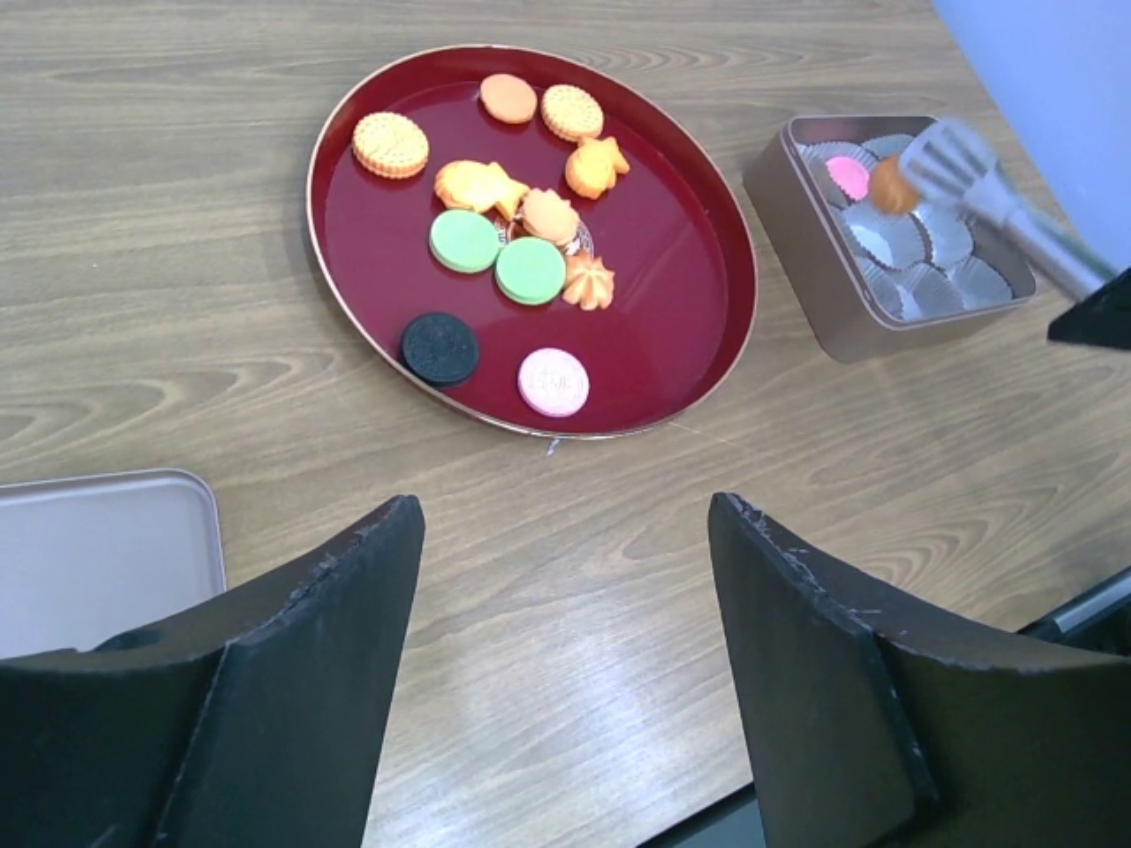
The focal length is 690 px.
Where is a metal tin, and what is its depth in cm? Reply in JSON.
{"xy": [804, 241], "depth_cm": 51.1}
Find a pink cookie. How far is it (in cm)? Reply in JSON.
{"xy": [849, 177], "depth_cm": 56.6}
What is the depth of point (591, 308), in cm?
45.0
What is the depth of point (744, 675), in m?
0.12
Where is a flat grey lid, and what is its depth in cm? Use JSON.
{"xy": [98, 552], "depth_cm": 31.1}
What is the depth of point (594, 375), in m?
0.43
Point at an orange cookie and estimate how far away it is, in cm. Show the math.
Pixel: (893, 186)
Edge pixels: (878, 165), (904, 213)
Span in the image = √((904 − 878)² + (213 − 165)²) = 55 px
Physical span ≈ 3.8 cm
Distance = focal length × physical span / span in the image = 690 × 3.8 / 55 = 47.7 cm
